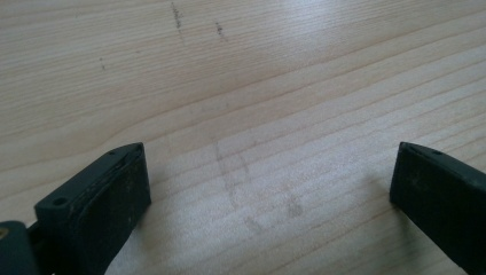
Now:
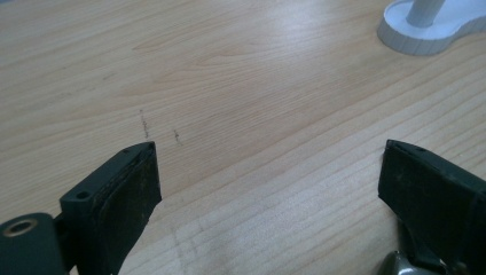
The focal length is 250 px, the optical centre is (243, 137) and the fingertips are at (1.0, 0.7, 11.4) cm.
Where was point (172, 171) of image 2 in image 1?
[213, 69]
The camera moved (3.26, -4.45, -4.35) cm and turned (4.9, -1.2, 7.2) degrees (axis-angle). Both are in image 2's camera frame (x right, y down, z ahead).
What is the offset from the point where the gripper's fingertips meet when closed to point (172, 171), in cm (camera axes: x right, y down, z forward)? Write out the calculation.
In image 1: (213, 69)
Lens distortion: small
Without the rotation = (213, 69) rotated by (-4.9, 1.2, -7.2) degrees = (212, 95)
Disparity in y = 95 − 171 = -76 px
Pixels from centre = 95 − 137 = -42 px
Depth = (focal length × move down − pixels from centre × move ahead) / disparity = (250 × (-4.45) − (-42) × (-4.35)) / (-76) = (-1112.5 − 182.7) / (-76) = -1295.2 / (-76) = 17.0 cm
Right of the camera = (x − centre x) × depth / focal length = (172 − 243) × 17.0 / 250 = -4.8 cm
Down from the camera = (y − centre y) × depth / focal length = (171 − 137) × 17.0 / 250 = 2.3 cm
From the fingertips = (right, down, depth) − fingertips = (-4.8, 2.3, 17.0) − (1.0, 0.7, 11.4) = (-5.8, 1.6, 5.6) cm
Would closing now pinch that exact spot? no
